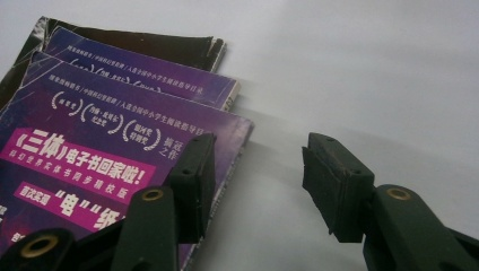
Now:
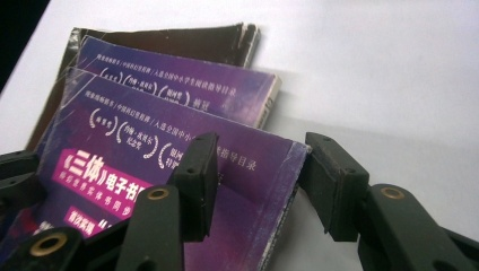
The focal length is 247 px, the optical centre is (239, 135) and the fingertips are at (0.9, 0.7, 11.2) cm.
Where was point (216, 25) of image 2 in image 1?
[188, 35]
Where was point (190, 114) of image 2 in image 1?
[154, 96]
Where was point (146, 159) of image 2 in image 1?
[110, 134]
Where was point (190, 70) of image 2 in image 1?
[163, 69]
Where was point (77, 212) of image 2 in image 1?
[30, 187]
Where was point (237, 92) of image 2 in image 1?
[204, 90]
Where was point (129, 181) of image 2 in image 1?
[91, 154]
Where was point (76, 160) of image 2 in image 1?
[31, 139]
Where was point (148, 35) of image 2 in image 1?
[122, 35]
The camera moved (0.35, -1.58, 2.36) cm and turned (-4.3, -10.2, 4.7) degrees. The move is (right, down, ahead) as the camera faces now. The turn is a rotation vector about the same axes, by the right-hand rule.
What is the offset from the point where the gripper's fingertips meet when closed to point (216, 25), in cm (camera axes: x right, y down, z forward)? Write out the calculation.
Match in image 1: (188, 35)
Lens distortion: small
Corrected for the turn = (188, 35) rotated by (4.3, 10.2, -4.7) degrees = (223, 18)
Disparity in x = 223 - 216 = 7 px, too small to triangulate
Depth by eye ~ 17.3 cm
Right of the camera = (x - centre x) * depth / focal length = (216 - 239) * 17.3 / 247 = -1.6 cm
Down from the camera = (y - centre y) * depth / focal length = (25 - 135) * 17.3 / 247 = -7.7 cm
Offset = (right, down, depth) - fingertips = (-1.6, -7.7, 17.3) - (0.9, 0.7, 11.2) = (-2.5, -8.4, 6.1) cm
If I closed now, would that point be between the fingertips? no
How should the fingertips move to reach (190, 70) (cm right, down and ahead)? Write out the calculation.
Match in image 1: (163, 69)
Lens distortion: small
Corrected for the turn = (163, 69) rotated by (4.3, 10.2, -4.7) degrees = (202, 56)
Disparity in y = 56 - 70 = -14 px
Pixels from centre = 56 - 135 = -79 px
Depth = (focal length * move down - pixels from centre * move ahead) / disparity = (247 * (-1.58) - (-79) * 2.36) / (-14) = (-390.26 - (-186.44)) / (-14) = -203.82 / (-14) = 14.6 cm
Right of the camera = (x - centre x) * depth / focal length = (190 - 239) * 14.6 / 247 = -2.9 cm
Down from the camera = (y - centre y) * depth / focal length = (70 - 135) * 14.6 / 247 = -3.8 cm
Offset = (right, down, depth) - fingertips = (-2.9, -3.8, 14.6) - (0.9, 0.7, 11.2) = (-3.8, -4.5, 3.4) cm
If I closed now, would that point be between the fingertips? no
